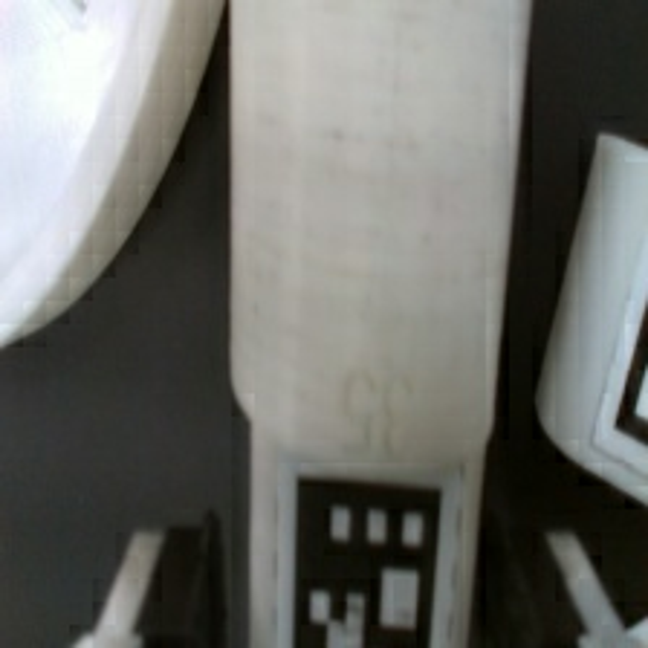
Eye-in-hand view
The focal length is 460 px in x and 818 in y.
Input: Does the surface at (189, 172) or the surface at (571, 160) sit farther from the camera? Tell me briefly.
Output: The surface at (189, 172) is deeper.
Input: Between the surface at (175, 96) and the surface at (70, 452), how much farther out is the latter (centimetres)? Tell me briefly.
Output: Around 3.1 cm deeper.
Input: is the surface at (166, 334) closer than 5.4 cm to the camera
Yes or no?
Output: no
Input: The surface at (73, 577) — depth (centimetres)? Tell me briefly.
Output: I'd estimate 12.9 cm.
Input: What's the distance from my viewpoint to the surface at (70, 273) (centimetres)? Tell me briefly.
Output: Somewhere near 9.7 cm.
